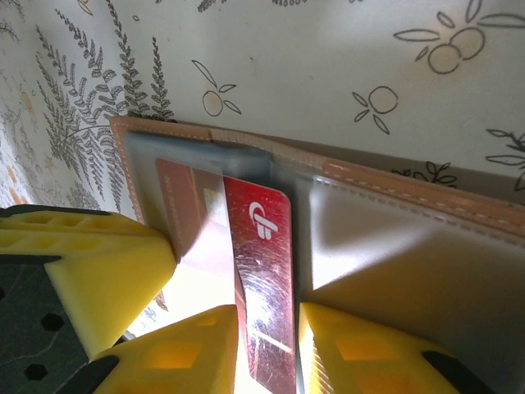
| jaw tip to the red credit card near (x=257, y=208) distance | 0.03 m |
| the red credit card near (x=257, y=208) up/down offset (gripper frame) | up by 0.03 m |
